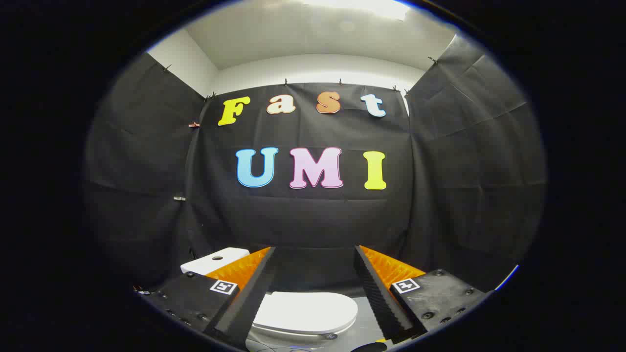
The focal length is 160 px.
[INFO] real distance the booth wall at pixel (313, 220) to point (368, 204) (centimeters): 37
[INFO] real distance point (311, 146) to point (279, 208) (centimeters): 53
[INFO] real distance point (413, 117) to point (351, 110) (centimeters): 53
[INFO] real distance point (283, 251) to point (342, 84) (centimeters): 165
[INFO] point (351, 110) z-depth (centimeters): 115
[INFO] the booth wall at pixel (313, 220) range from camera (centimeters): 97
